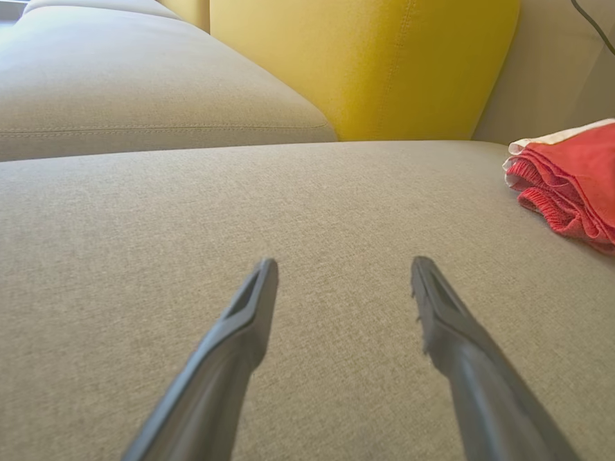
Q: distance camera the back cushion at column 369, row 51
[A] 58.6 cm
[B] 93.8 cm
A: [A] 58.6 cm
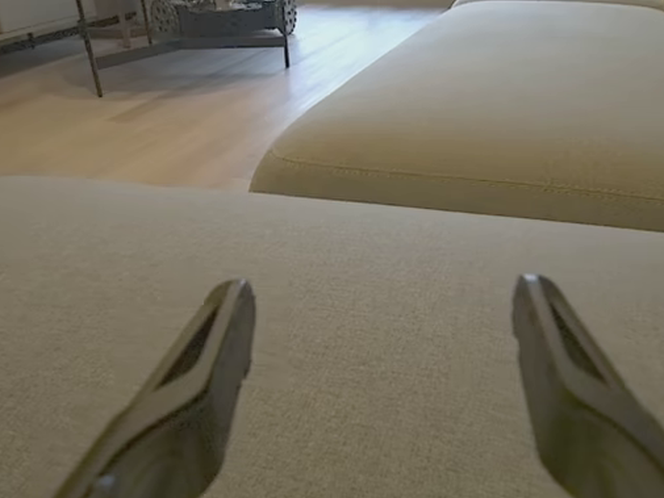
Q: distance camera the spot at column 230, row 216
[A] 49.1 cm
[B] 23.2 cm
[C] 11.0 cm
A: [A] 49.1 cm
